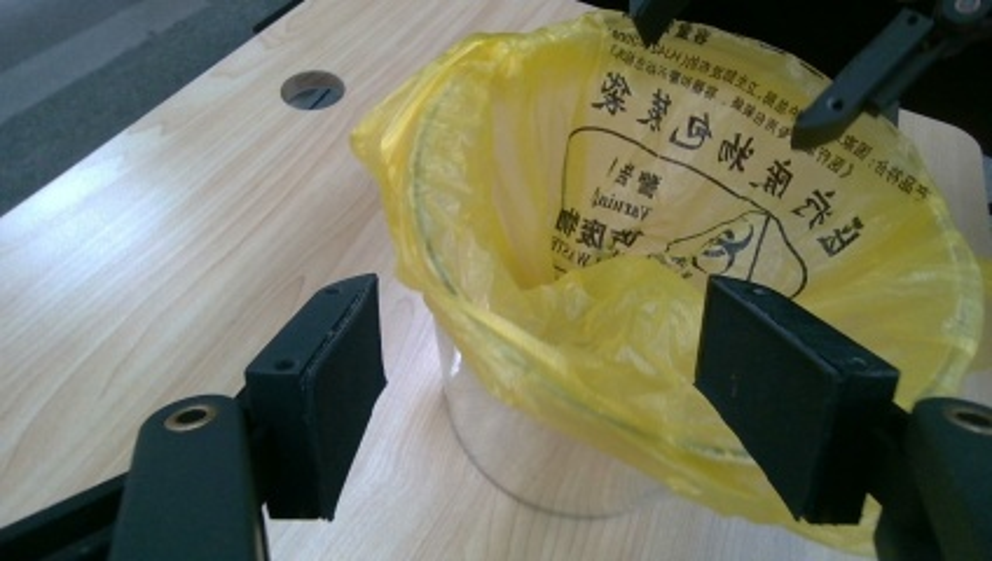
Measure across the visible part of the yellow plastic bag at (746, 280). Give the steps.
Physical size ≈ 17.8 cm
Edges: (392, 97), (953, 387)
Size in pixels = √((953 − 392)² + (387 − 97)²) = 632 px
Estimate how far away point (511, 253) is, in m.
0.22
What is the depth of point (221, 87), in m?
0.40
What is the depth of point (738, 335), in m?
0.09
